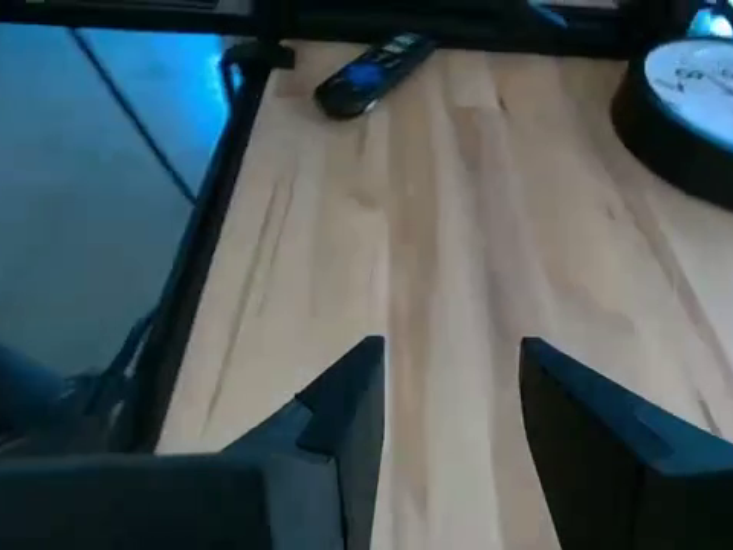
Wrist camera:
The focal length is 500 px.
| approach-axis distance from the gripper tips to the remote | 0.302 m |
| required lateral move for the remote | left |
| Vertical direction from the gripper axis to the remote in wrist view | up |
